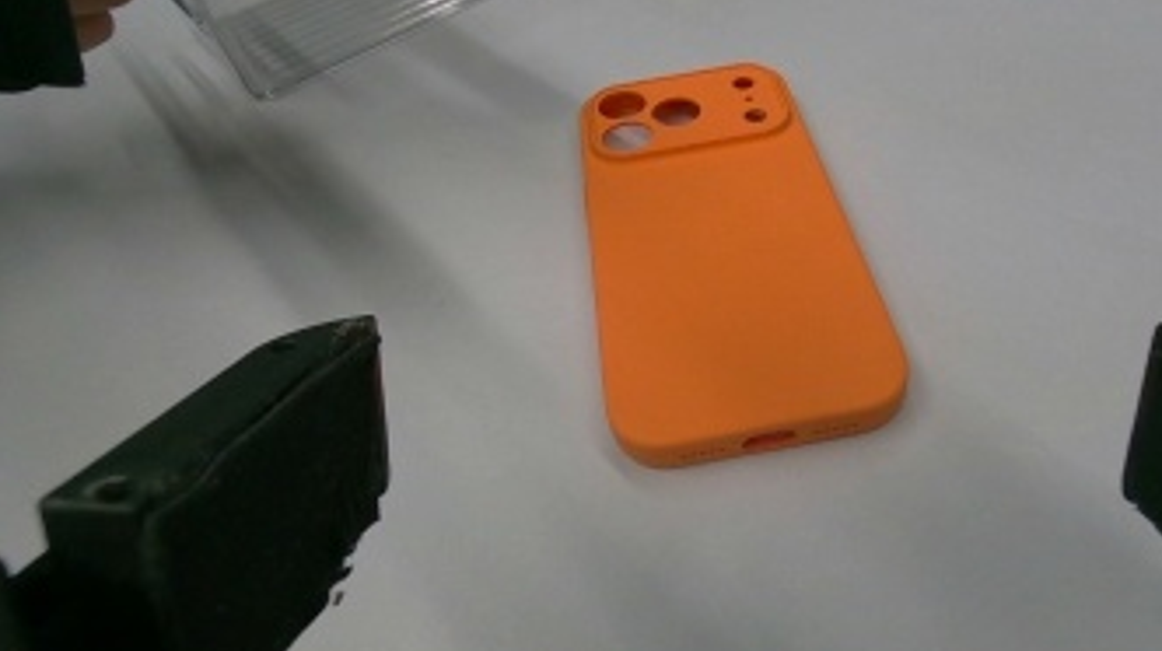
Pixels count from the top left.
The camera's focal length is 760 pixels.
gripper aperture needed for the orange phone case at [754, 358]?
~2.9 inches
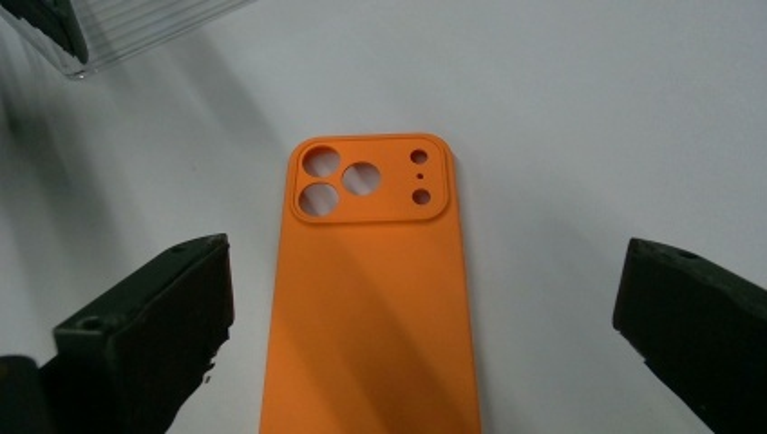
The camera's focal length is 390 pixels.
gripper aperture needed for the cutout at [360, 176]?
~0.6 inches
